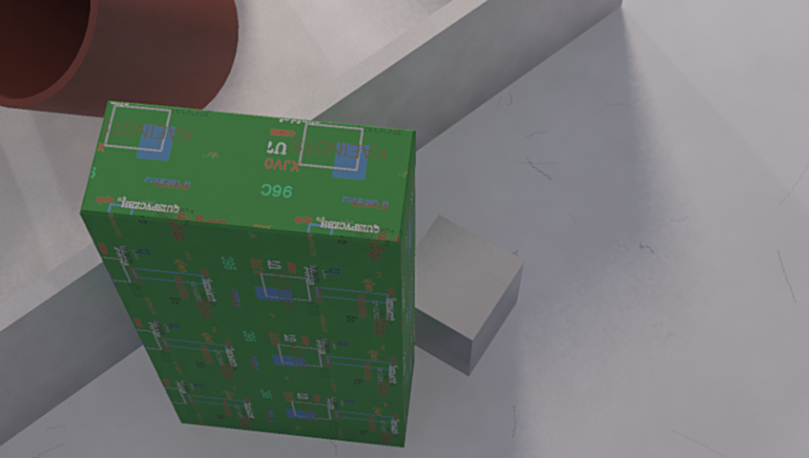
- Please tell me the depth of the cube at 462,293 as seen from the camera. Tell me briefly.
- About 48.0 centimetres.
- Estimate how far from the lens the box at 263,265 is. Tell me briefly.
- 36.0 centimetres from the camera.
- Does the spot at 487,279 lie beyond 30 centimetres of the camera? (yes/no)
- yes
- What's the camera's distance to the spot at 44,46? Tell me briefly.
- Depth: 49.2 centimetres.
